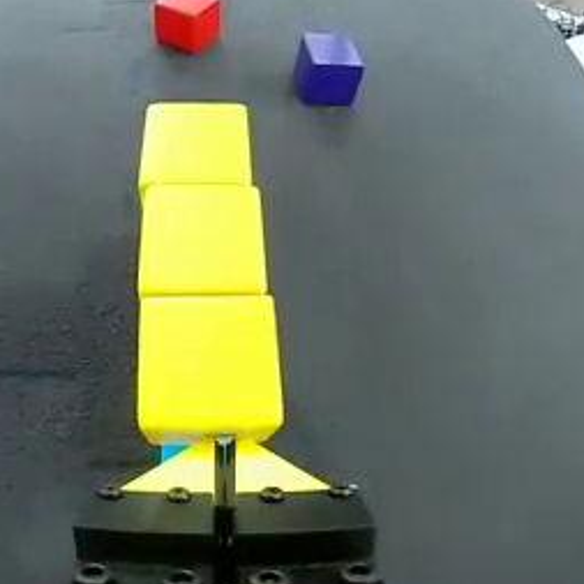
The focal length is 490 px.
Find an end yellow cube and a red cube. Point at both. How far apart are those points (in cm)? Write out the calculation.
End yellow cube: at (197, 144), depth ~ 13.3 cm
Red cube: at (188, 15), depth ~ 26.4 cm
Offset in the image plane ~ 11.4 cm
Depth offset = 26.4 - 13.3 = 13.1 cm
Straight-line distance = sqrt(offset in the image plane**2 + depth offset**2) = sqrt(11.4**2 + 13.1**2) = 17.4 cm
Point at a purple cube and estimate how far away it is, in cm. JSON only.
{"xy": [331, 68], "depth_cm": 24.8}
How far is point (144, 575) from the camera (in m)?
0.07
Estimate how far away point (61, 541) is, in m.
0.16
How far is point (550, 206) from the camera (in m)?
0.25
